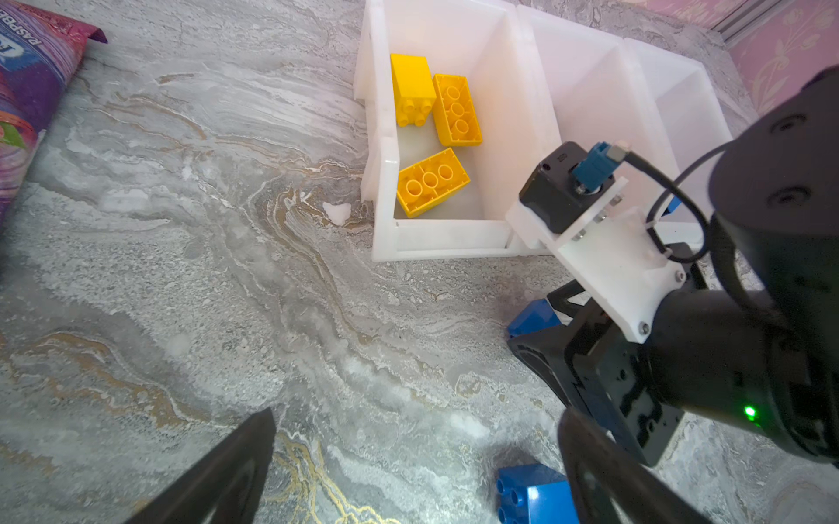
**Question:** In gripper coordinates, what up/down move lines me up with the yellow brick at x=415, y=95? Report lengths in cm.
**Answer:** 9.0 up

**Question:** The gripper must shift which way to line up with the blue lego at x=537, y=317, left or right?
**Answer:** right

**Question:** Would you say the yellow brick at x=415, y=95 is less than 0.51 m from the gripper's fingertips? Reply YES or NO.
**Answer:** YES

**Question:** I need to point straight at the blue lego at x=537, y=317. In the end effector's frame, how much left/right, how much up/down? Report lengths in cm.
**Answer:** 10.1 right, then 6.1 down

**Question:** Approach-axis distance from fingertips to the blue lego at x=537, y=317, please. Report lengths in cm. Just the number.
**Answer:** 13.1

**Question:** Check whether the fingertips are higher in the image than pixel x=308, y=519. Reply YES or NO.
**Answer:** YES

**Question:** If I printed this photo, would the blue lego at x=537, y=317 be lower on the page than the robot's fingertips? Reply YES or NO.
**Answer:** NO

